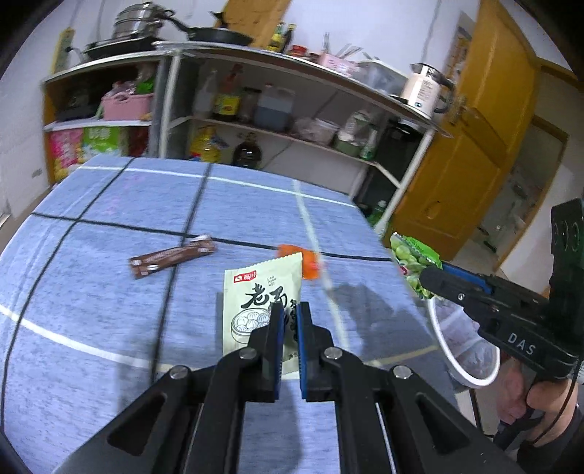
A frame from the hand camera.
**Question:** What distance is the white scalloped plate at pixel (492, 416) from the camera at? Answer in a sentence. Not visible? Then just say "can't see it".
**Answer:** can't see it

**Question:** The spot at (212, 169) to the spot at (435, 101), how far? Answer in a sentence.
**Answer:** In the real scene, the spot at (212, 169) and the spot at (435, 101) are separated by 87.7 centimeters, point to point.

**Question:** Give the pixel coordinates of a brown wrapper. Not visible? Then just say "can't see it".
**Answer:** (171, 255)

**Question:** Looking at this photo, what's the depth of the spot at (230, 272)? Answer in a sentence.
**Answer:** The picture puts the spot at (230, 272) at a depth of 14.8 centimeters.

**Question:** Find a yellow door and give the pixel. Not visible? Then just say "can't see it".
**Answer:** (468, 146)

